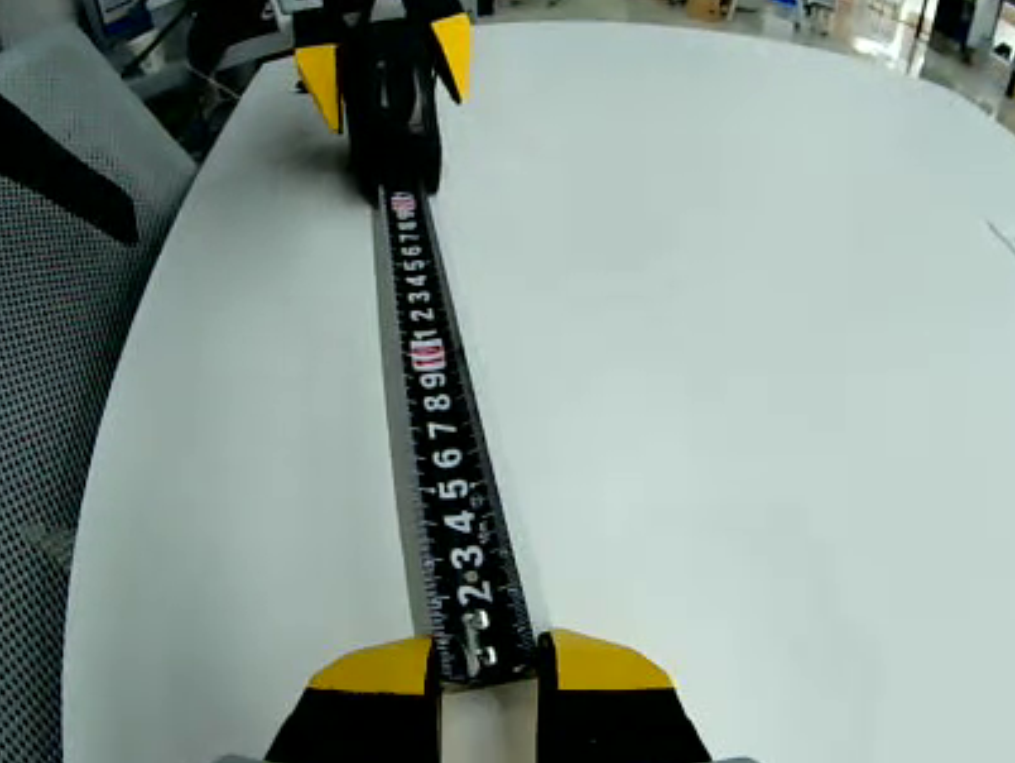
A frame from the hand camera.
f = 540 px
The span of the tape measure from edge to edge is three centimetres.
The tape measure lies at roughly twelve centimetres from the camera.
